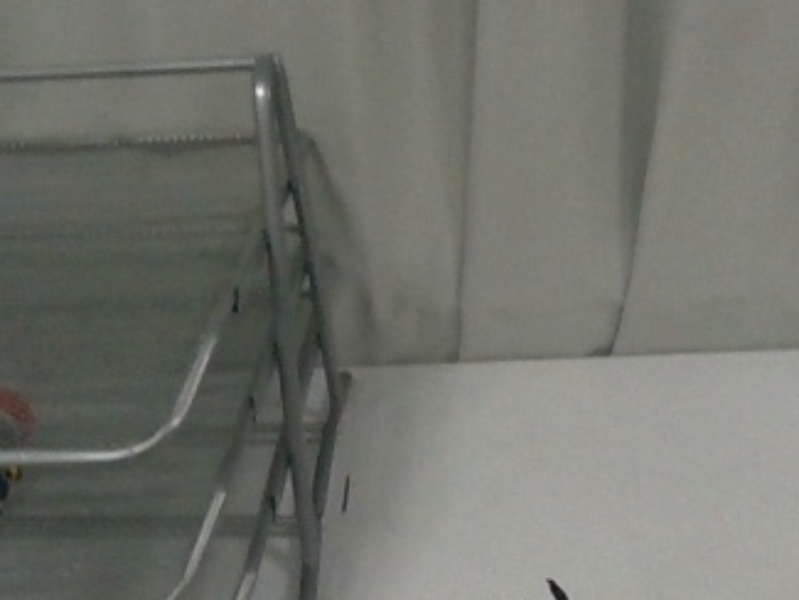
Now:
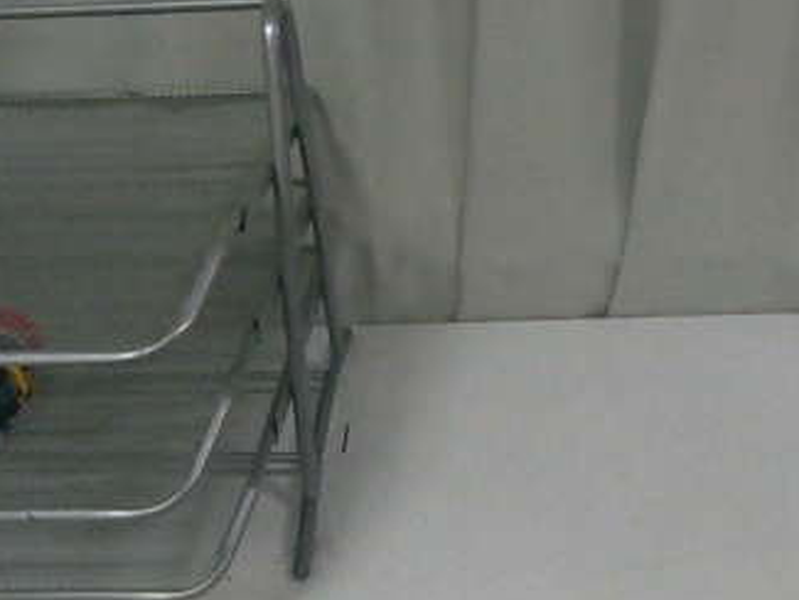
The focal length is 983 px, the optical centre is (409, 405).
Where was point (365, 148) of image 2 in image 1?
[362, 192]
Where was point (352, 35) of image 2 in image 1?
[347, 79]
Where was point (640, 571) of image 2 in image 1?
out of view
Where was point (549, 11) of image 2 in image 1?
[550, 52]
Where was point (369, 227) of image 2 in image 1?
[368, 270]
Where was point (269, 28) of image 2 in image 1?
[260, 90]
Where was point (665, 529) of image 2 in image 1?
[674, 596]
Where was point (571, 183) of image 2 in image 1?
[574, 224]
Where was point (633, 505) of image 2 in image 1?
[641, 568]
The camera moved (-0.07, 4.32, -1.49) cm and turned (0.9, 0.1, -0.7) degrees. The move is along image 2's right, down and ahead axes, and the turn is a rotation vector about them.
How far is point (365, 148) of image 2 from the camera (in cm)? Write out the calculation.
Same point in image 1: (362, 192)
Lens distortion: small
Corrected for the turn = (362, 192) rotated by (-0.9, -0.1, 0.7) degrees = (363, 208)
Disparity in y = 208 - 148 = 60 px
Pixels from centre = 208 - 405 = -197 px
Depth = (focal length * move down - pixels from centre * move ahead) / disparity = (983 * 4.32 - (-197) * (-1.49)) / 60 = (4246.56 - 293.53) / 60 = 3953.03 / 60 = 65.9 cm
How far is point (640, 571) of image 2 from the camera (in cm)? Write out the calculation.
Same point in image 1: out of view, so can't triangulate
Estimated depth ≈ 49.8 cm
